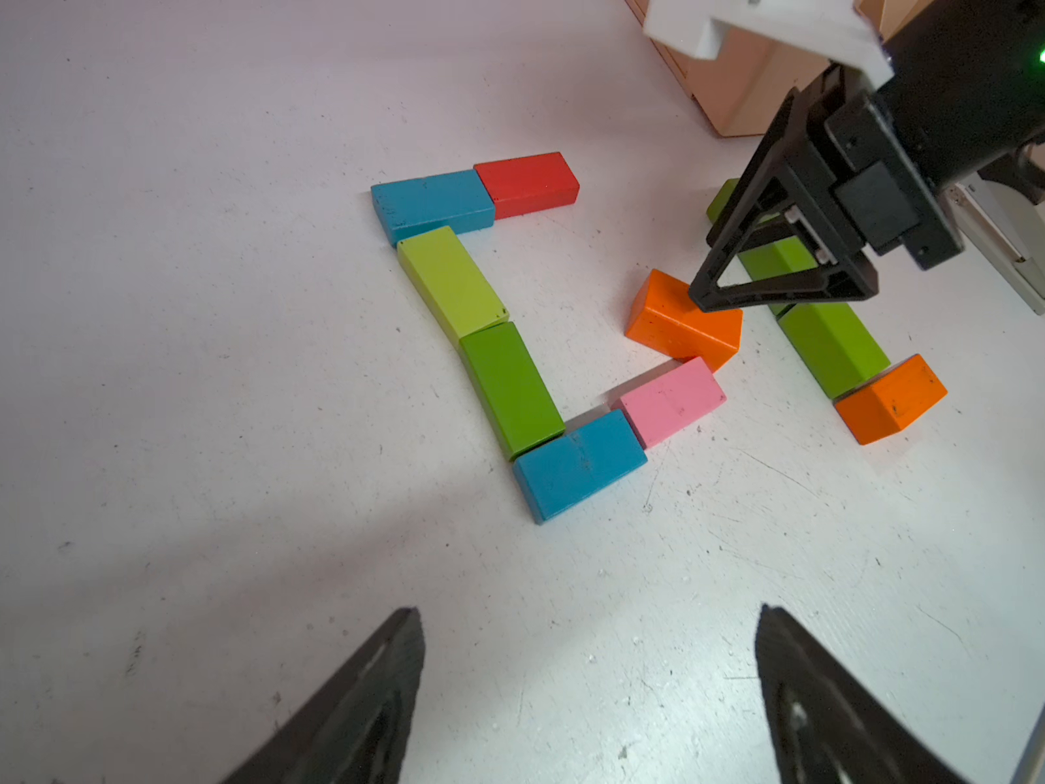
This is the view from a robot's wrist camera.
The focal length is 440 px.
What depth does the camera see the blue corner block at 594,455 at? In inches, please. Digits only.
8
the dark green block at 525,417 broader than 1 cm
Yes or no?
yes
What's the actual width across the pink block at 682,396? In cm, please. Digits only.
3
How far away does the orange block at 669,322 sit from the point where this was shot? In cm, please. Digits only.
24
